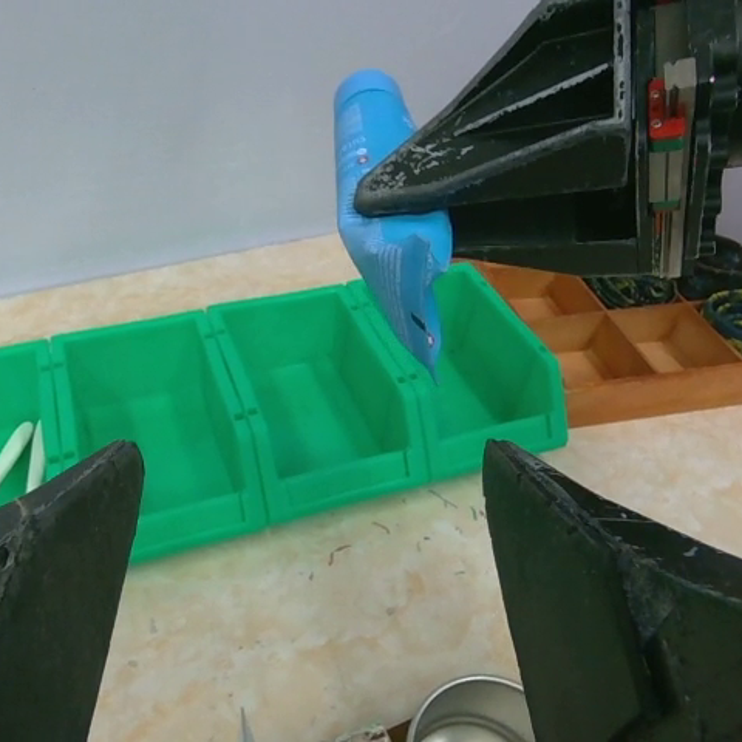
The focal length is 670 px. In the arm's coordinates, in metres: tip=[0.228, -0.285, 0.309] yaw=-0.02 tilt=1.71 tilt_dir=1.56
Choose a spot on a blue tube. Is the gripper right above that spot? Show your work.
Blue tube: at (401, 246)
Spot straight below the gripper: below the image
Error right in the image ≈ 0.025 m
Error up in the image ≈ 0.063 m
Image right, in the arm's axes = (cos(yaw), sin(yaw)) = (cos(-0.02), sin(-0.02)) = (1.000, -0.020)
Image up, in the arm's axes = (-sin(yaw), cos(yaw)) = (0.020, 1.000)
Move = error right · image right + error up · image up = 0.025 · (1.000, -0.020) + 0.063 · (0.020, 1.000) = (0.026, 0.062) m
New position = tip + move = (0.228, -0.285) + (0.026, 0.062) = (0.254, -0.223) m
Distance to move = √(0.026² + 0.062²) = 0.067 m
Lined up (within 0.02 m)? 0.067 ≥ 0.02, so no
